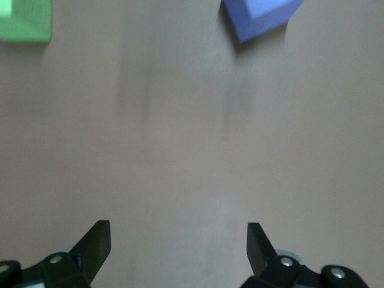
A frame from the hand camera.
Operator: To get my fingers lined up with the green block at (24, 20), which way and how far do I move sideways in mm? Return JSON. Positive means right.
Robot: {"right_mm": -171}
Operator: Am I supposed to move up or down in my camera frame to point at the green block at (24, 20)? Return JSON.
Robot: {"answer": "up"}
